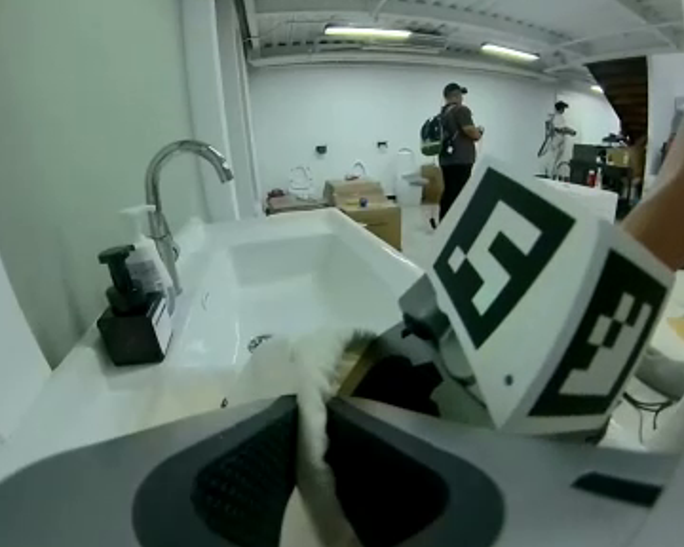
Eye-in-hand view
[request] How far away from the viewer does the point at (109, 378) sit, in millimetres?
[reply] 269mm
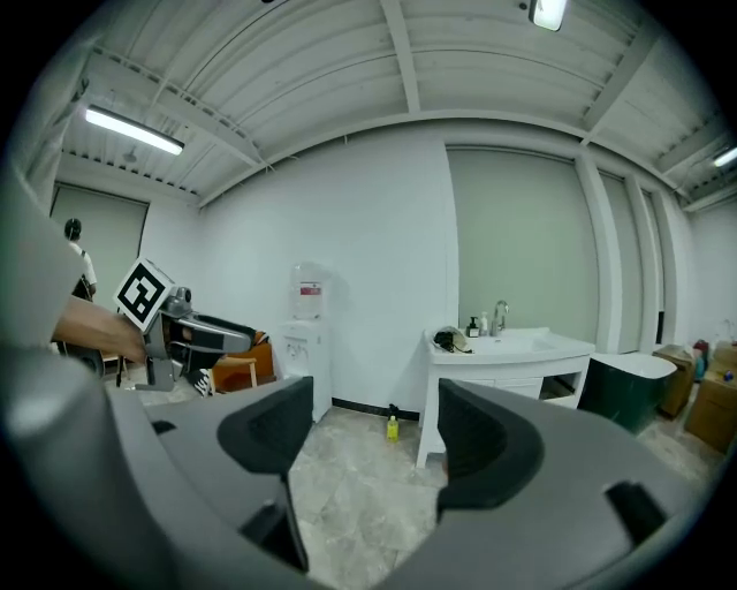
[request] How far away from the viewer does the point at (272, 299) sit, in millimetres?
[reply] 1795mm
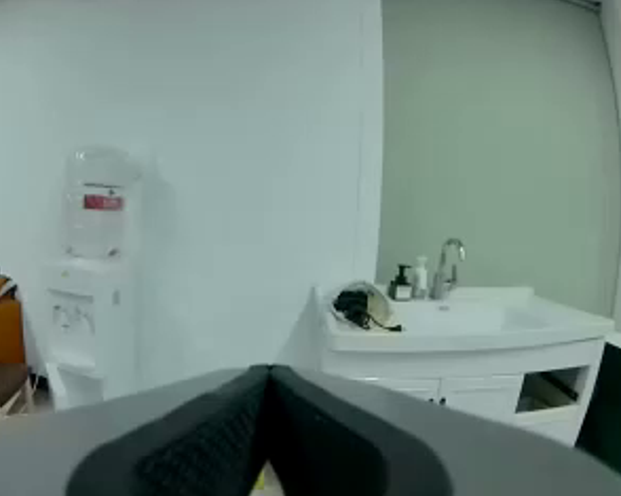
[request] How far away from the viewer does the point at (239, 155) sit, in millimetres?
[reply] 1335mm
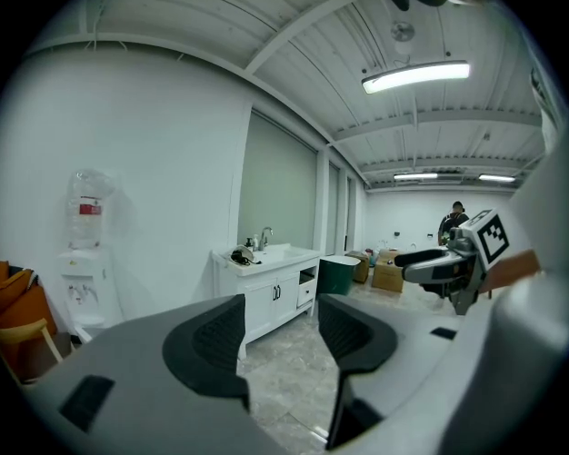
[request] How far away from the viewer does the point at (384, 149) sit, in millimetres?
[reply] 2503mm
